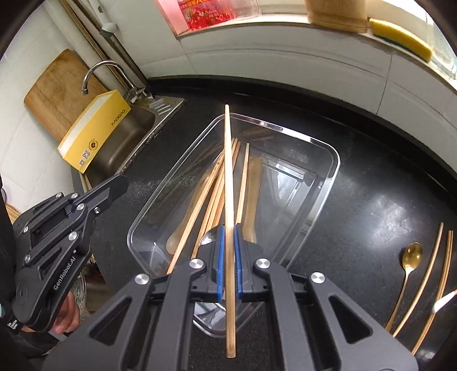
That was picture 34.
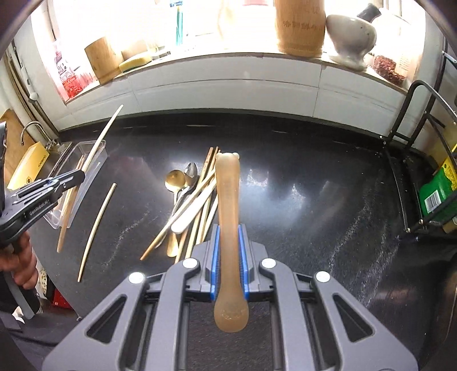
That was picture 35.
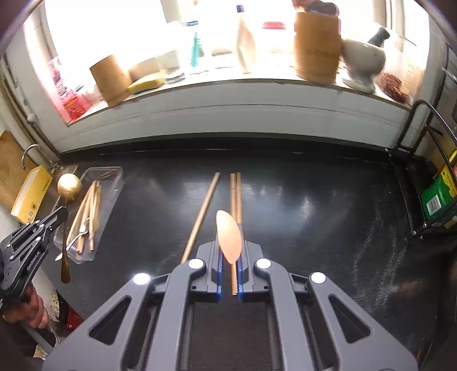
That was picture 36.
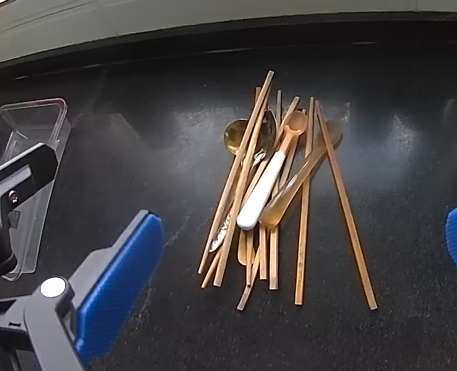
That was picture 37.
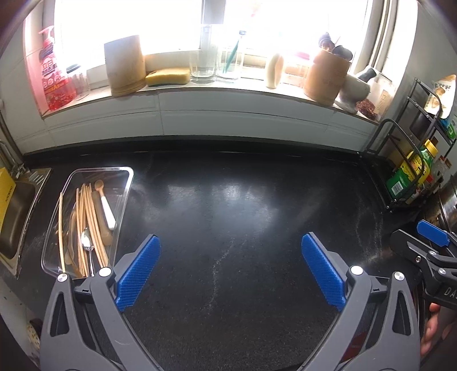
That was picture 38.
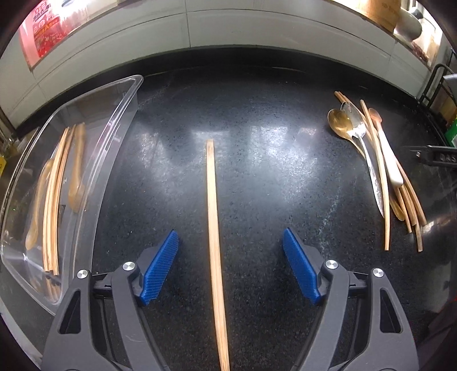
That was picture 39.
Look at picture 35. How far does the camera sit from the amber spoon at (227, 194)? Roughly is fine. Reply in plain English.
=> Its depth is about 13 centimetres.
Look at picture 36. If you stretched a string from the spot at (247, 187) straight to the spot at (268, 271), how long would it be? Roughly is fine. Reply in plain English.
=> approx 29 centimetres
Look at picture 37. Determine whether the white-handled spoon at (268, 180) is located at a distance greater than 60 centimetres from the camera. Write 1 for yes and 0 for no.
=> 0
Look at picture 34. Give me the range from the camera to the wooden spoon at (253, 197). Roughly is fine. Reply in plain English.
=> That's 24 centimetres.
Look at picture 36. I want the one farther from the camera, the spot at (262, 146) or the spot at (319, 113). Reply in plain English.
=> The spot at (262, 146) is the farther one.
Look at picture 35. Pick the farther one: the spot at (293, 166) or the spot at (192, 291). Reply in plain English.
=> I think the spot at (293, 166).
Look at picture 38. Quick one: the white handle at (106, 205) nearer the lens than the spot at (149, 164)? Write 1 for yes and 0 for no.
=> 1
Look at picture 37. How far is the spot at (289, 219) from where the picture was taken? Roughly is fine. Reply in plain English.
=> I'd estimate 36 centimetres.
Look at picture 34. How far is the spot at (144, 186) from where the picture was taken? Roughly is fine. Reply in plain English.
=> Its depth is about 33 centimetres.
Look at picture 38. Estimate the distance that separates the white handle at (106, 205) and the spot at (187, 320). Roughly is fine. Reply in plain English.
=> Somewhere around 29 centimetres.
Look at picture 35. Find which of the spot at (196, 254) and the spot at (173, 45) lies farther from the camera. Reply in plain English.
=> The spot at (173, 45).
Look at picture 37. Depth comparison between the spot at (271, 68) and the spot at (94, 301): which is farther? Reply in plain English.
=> Farther: the spot at (271, 68)
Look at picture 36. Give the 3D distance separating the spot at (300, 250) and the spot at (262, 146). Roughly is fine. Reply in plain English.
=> Approximately 25 centimetres.
